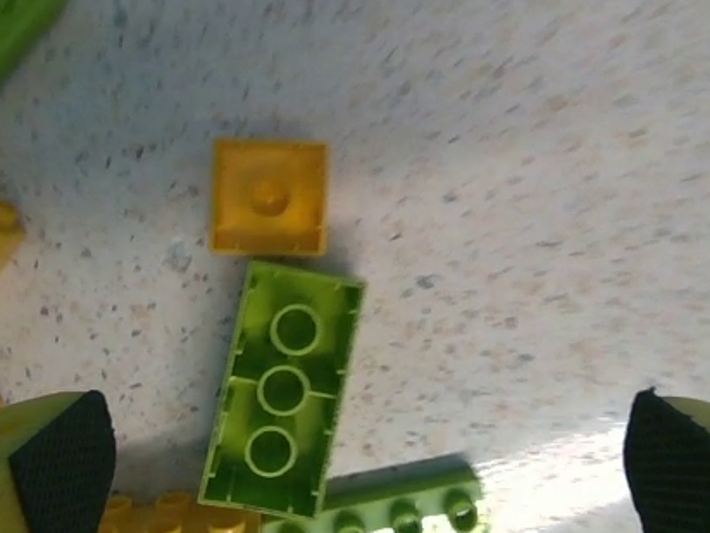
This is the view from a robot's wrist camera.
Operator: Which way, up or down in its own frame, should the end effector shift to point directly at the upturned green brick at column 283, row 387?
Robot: It's down.
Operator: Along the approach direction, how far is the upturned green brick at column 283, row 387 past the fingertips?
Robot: That'd be 2.6 inches.
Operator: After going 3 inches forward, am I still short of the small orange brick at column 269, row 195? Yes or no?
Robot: yes
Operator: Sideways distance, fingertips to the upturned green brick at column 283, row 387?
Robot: Maybe 0.9 inches to the left.
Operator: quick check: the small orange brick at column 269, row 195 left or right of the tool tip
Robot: Left, that's it.
